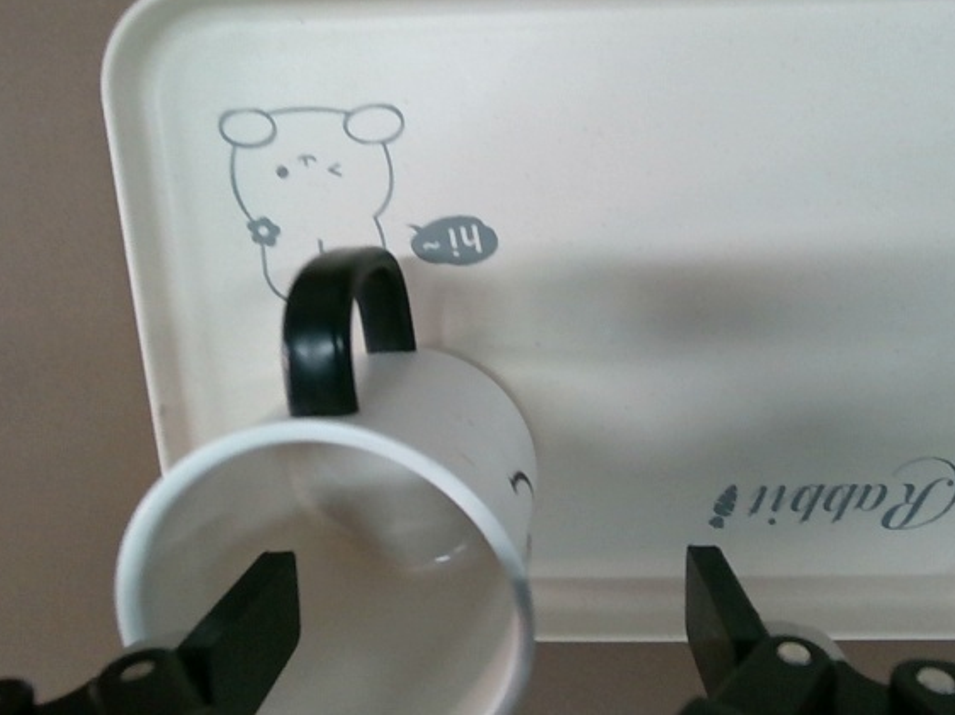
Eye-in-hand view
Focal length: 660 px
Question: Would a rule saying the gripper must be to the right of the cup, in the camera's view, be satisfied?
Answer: yes

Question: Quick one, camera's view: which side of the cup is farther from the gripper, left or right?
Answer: left

